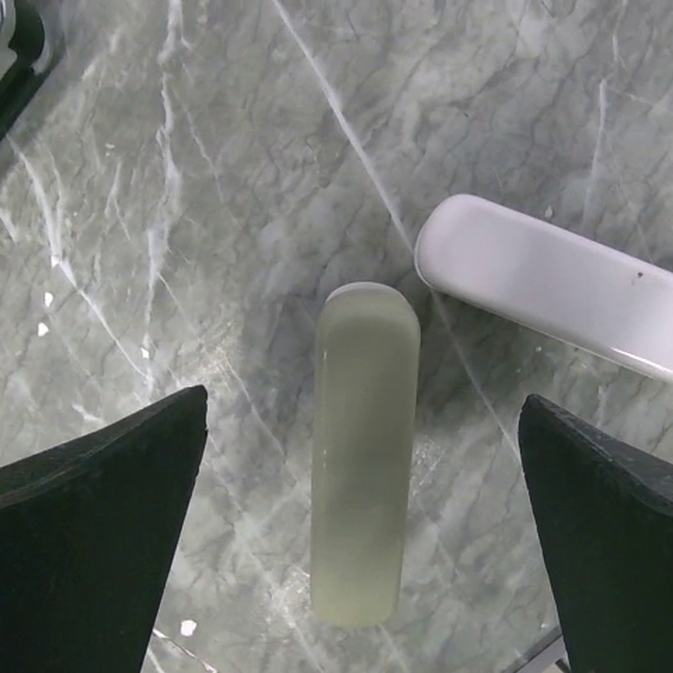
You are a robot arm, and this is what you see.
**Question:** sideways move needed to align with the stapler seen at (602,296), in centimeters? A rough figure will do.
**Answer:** right: 7 cm

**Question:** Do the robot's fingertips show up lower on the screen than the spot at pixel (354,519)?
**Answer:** no

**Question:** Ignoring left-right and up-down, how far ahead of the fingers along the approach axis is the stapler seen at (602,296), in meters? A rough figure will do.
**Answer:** 0.02 m

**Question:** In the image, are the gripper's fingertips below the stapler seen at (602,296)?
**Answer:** yes

